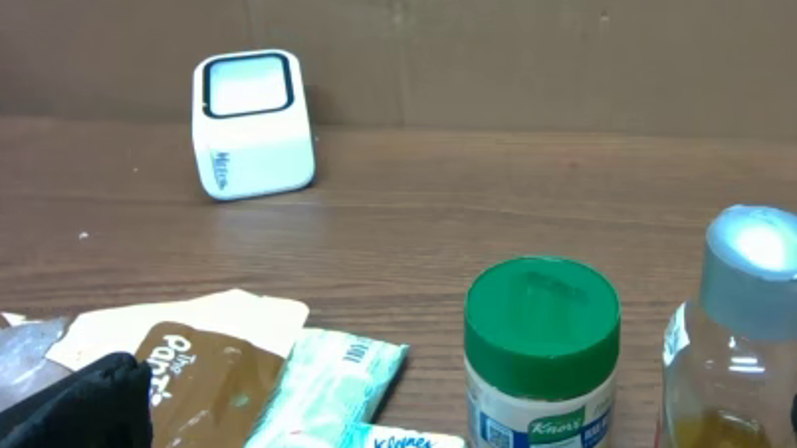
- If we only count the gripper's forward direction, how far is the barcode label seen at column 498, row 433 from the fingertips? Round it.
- 0.12 metres
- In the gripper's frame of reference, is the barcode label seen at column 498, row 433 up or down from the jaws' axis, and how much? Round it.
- down 0.14 metres
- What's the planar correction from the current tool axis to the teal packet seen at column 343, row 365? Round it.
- left 0.07 metres; down 0.16 metres
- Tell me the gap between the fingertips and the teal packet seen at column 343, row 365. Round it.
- 0.24 metres
